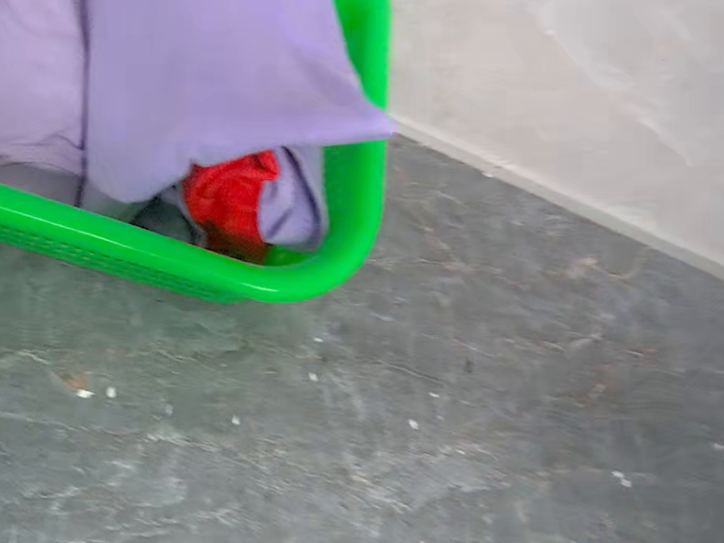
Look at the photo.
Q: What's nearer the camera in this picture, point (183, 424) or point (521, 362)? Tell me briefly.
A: Out of point (183, 424) and point (521, 362), closest to the camera is point (183, 424).
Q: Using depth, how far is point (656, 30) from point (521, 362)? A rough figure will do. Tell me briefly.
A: The direct distance between point (656, 30) and point (521, 362) works out to 24 cm.
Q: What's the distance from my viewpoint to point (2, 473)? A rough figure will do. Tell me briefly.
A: Along the camera's viewing axis, point (2, 473) is 23 cm out.
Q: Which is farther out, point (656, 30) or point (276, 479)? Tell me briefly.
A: Of point (656, 30) and point (276, 479), the more remote from the camera is point (656, 30).
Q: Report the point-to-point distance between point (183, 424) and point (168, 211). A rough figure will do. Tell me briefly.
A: The 3D distance between point (183, 424) and point (168, 211) comes to 11 cm.
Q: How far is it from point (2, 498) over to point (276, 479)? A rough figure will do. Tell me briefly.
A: In the real scene, point (2, 498) and point (276, 479) are separated by 15 cm, point to point.
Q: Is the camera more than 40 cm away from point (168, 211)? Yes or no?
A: no
